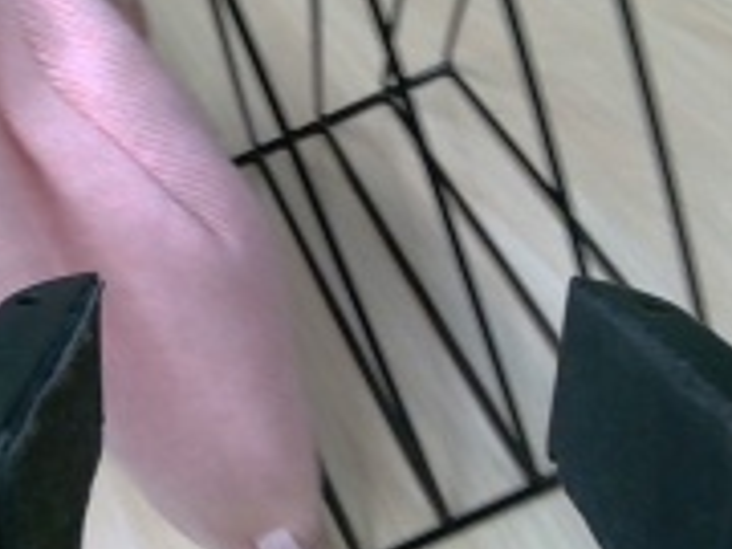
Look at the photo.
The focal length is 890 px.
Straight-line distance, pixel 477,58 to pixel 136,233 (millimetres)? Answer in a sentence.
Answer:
Measured in 3D, the distance from pixel 477,58 to pixel 136,233 is 259 millimetres.
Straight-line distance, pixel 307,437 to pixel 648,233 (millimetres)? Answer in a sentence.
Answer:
Measured in 3D, the distance from pixel 307,437 to pixel 648,233 is 170 millimetres.
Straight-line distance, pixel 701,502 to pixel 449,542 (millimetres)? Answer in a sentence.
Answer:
Measured in 3D, the distance from pixel 701,502 to pixel 449,542 is 222 millimetres.
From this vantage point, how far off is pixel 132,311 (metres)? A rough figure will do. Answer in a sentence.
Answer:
From the lens, pixel 132,311 is about 0.20 metres away.
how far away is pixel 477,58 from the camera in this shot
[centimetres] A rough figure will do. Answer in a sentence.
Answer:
Pixel 477,58 has a depth from the camera of 41 centimetres.
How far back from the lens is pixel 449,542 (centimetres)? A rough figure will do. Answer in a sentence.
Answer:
In camera coordinates, pixel 449,542 has a depth of 29 centimetres.
